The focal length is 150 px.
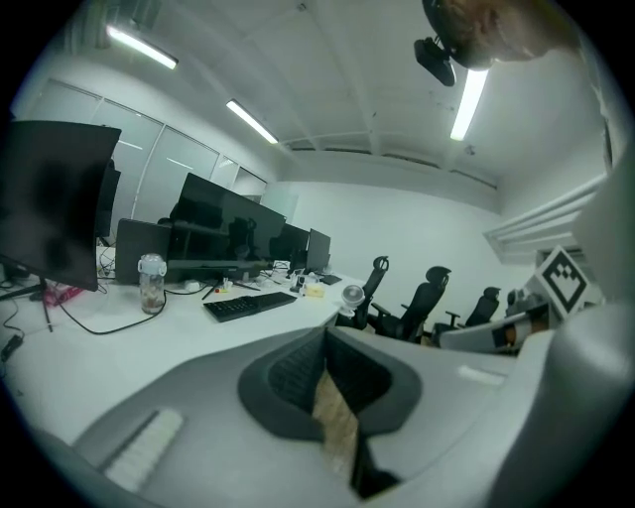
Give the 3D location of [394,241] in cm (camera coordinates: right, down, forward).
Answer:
(138.4, -23.1, 267.8)

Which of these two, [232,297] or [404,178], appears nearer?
[232,297]

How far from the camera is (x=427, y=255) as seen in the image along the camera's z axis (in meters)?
2.457

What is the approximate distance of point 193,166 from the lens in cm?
194.9

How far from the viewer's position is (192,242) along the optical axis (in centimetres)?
47.3

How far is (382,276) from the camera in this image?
4.336ft

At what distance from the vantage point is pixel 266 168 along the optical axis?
3368 mm

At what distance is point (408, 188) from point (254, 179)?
3495 mm

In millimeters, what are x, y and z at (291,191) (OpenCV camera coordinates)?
(-758, -1548, 3545)

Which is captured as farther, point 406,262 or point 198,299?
point 406,262

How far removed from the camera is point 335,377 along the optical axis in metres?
0.088

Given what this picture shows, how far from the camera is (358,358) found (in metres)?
0.068

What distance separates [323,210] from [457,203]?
9.395ft

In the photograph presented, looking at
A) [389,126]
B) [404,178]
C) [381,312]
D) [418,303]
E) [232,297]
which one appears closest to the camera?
[232,297]

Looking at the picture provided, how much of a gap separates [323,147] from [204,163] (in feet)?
9.369

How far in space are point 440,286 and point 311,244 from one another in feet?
4.123

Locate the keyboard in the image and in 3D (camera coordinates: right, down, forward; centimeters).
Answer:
[248,305], at (-29.9, 21.1, 56.0)

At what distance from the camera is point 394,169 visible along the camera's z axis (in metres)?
2.865
